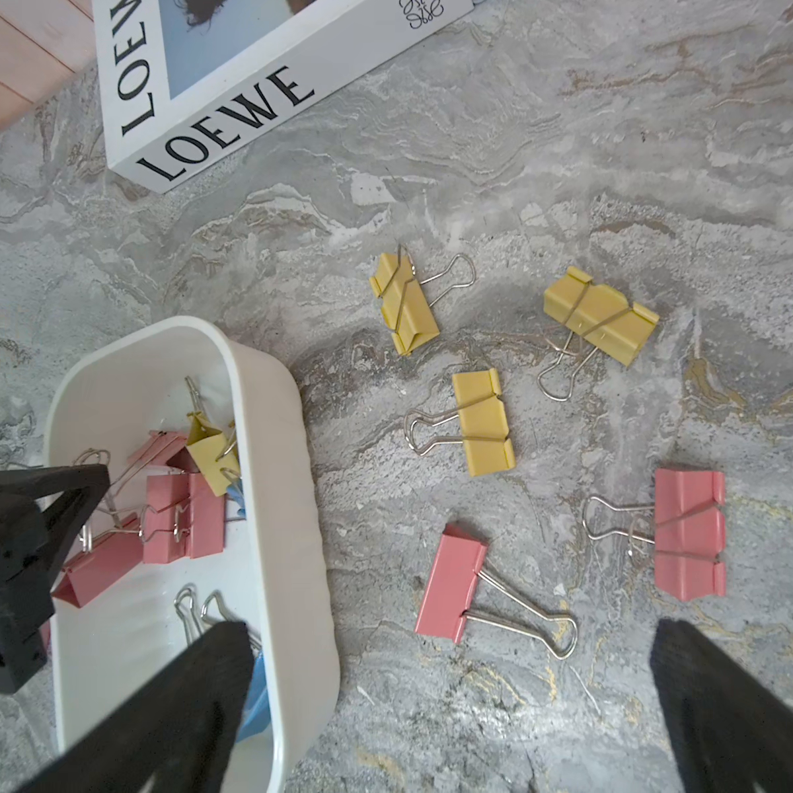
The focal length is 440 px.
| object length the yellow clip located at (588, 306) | 5.1 centimeters |
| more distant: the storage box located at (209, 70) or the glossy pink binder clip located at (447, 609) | The storage box |
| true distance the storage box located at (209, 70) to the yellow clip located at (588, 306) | 28.6 centimeters |
